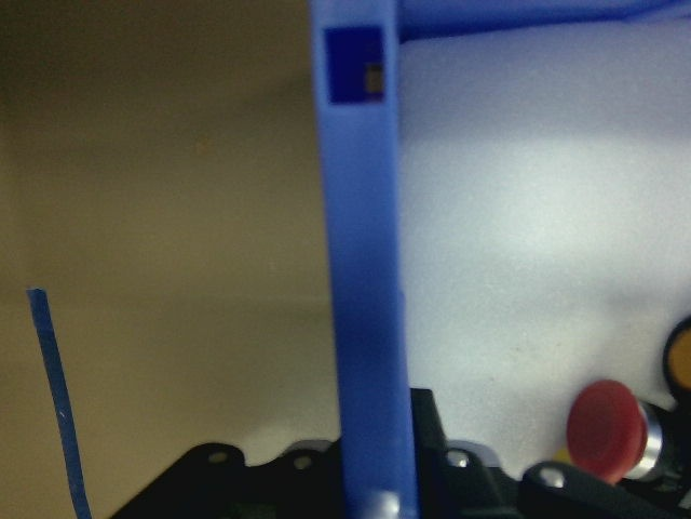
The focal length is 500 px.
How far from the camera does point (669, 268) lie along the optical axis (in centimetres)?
20.0

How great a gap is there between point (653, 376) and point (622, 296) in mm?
40

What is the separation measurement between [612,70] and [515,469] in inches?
5.96

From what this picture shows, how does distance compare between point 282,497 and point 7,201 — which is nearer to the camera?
point 282,497

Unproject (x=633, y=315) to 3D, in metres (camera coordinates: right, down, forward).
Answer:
(0.117, 0.023, 0.207)

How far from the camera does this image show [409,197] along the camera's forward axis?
204 mm

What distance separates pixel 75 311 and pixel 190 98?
12.2cm

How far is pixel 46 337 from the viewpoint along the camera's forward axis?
25.4 centimetres

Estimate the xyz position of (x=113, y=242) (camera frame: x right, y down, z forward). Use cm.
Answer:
(-11.0, -0.8, 23.4)

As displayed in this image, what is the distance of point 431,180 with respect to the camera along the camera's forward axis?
0.20 metres

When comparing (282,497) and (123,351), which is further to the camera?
(123,351)

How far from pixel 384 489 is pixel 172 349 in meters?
0.18

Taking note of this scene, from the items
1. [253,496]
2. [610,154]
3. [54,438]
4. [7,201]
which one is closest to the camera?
[253,496]

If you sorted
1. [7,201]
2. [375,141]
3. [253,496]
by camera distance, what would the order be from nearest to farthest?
[375,141] → [253,496] → [7,201]

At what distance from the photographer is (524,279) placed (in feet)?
0.68

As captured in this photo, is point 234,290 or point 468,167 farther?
point 234,290

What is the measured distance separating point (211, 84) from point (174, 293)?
0.10 meters

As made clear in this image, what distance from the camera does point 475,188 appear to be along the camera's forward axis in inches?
7.90

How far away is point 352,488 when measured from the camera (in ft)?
0.31

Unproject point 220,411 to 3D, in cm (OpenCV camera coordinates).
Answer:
(-6.6, 7.8, 25.6)

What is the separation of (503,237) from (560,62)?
0.07 m

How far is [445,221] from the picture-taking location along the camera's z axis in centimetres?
20.5

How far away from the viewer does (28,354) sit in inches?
10.16
